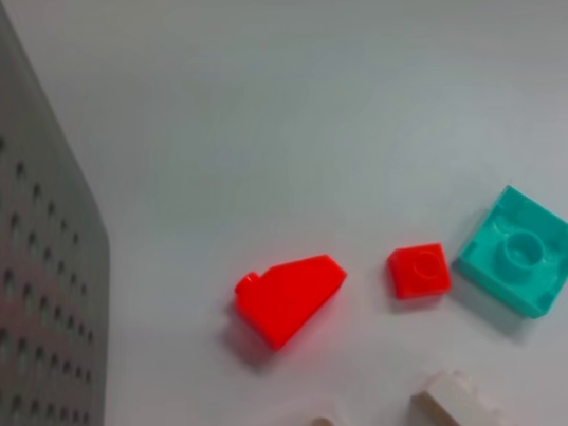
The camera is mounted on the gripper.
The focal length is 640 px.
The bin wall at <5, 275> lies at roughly 11 centimeters from the camera.
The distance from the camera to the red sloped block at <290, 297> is 20 centimeters.
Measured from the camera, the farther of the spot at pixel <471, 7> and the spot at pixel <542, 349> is the spot at pixel <471, 7>.
